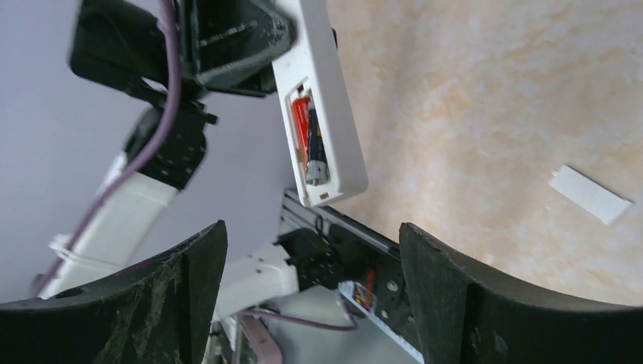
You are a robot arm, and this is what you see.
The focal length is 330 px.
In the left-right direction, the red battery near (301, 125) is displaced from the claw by 6mm left.
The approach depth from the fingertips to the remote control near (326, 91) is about 56mm.
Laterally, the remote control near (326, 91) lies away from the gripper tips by 6mm right.
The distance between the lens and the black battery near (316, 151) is 157mm.
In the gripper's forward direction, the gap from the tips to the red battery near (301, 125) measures 52mm.
